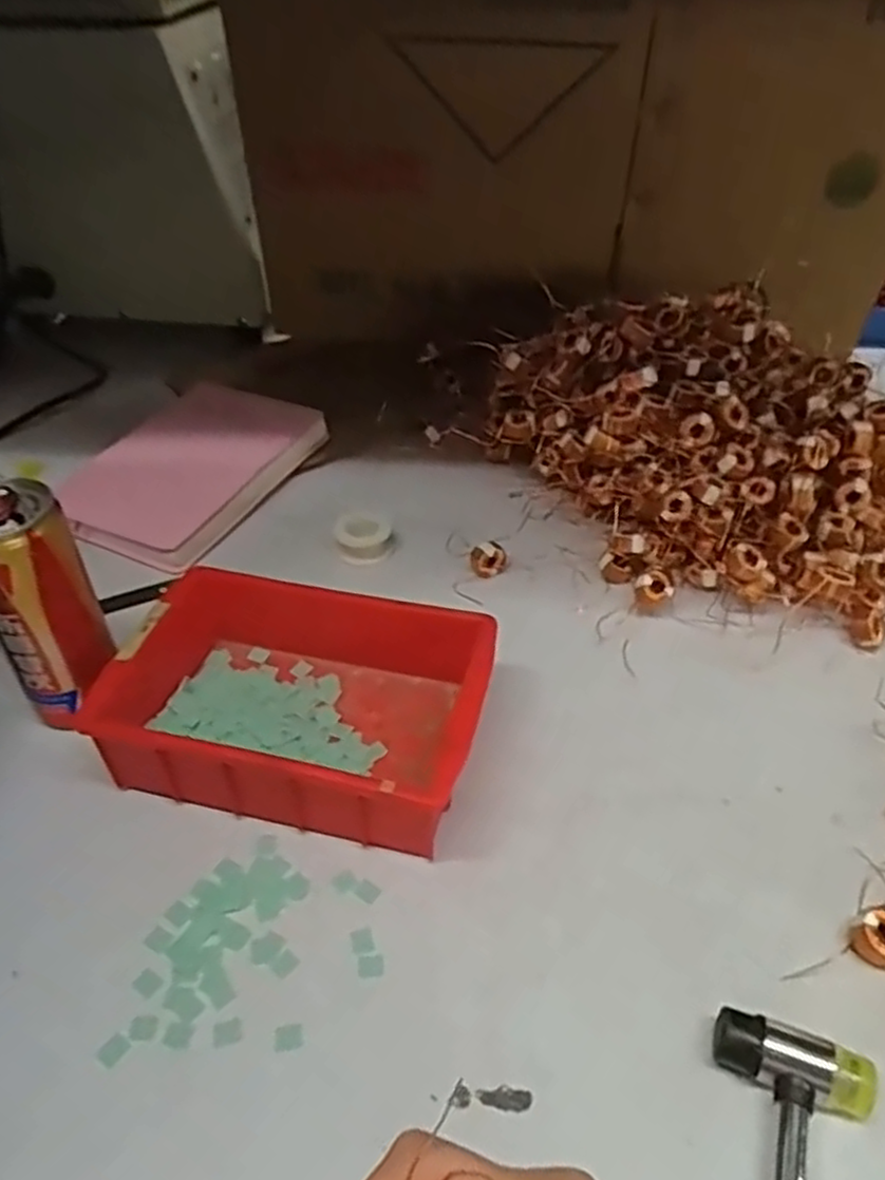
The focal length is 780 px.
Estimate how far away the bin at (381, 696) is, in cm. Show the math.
Edges: (110, 660), (473, 743)
Real span ≈ 21.7 cm
Span in the image = √((473 - 110)² + (743 - 660)²) = 372 px
Depth = focal length · real span / span in the image = 780 · 21.7 / 372 = 45.5 cm
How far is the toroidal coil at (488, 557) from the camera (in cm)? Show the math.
Edges: (469, 560), (507, 560)
Real span ≈ 2.9 cm
Span in the image = 507 - 469 = 38 px
Depth = focal length · real span / span in the image = 780 · 2.9 / 38 = 59.5 cm
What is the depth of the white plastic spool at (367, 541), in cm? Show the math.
Edges: (334, 538), (393, 538)
Real span ≈ 4.5 cm
Span in the image = 393 - 334 = 59 px
Depth = focal length · real span / span in the image = 780 · 4.5 / 59 = 59.5 cm
